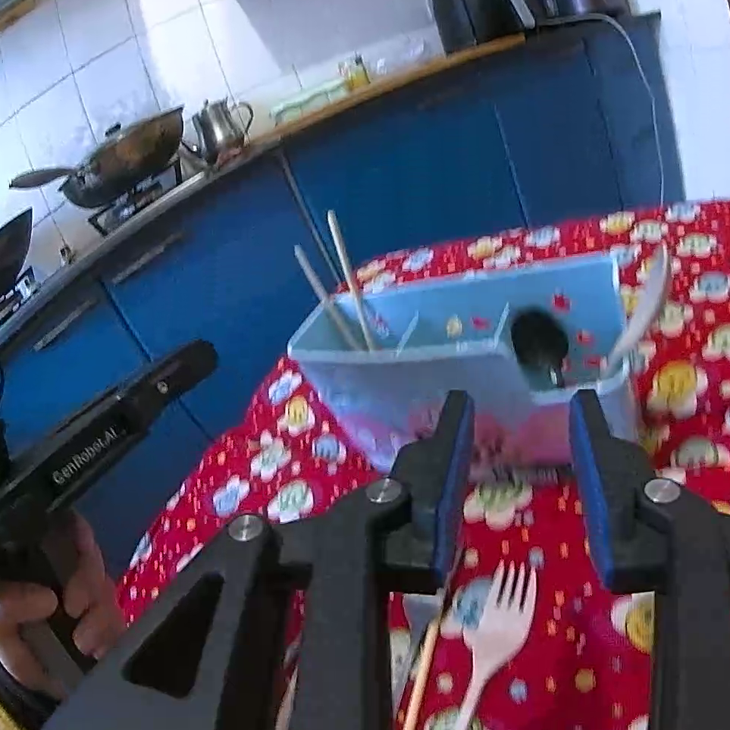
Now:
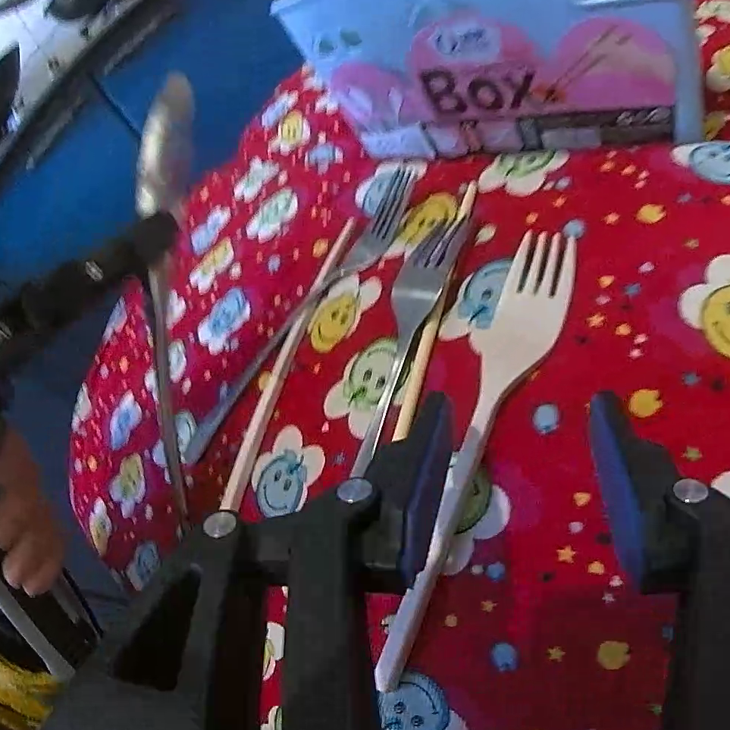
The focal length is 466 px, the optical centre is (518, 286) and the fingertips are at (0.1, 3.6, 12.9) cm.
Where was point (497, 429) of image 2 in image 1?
[485, 696]
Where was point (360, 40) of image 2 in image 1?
[365, 399]
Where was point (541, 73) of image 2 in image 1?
[509, 441]
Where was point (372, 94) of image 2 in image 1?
[376, 434]
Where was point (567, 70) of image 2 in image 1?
[529, 437]
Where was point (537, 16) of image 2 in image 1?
[504, 409]
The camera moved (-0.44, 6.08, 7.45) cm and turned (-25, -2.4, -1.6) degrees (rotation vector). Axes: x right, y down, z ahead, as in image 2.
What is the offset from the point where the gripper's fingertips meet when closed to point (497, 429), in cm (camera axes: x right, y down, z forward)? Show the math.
Same point in image 1: (485, 696)
Lens distortion: too large to triangulate
Depth ≈ 14.1 cm
Right of the camera ≈ -0.7 cm
Down from the camera ≈ 4.5 cm
From the fingertips = (right, down, depth) - fingertips = (-0.7, 4.5, 14.1) - (0.1, 3.6, 12.9) = (-0.8, 0.9, 1.2) cm
Is that point where the fingertips would close? maybe
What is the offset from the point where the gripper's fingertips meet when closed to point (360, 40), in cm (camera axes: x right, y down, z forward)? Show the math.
Same point in image 1: (365, 399)
Lens distortion: too large to triangulate
Depth ≈ 17.9 cm
Right of the camera ≈ -7.1 cm
Down from the camera ≈ -11.0 cm
From the fingertips = (right, down, depth) - fingertips = (-7.1, -11.0, 17.9) - (0.1, 3.6, 12.9) = (-7.2, -14.6, 5.0) cm
Is that point where the fingertips would close? no
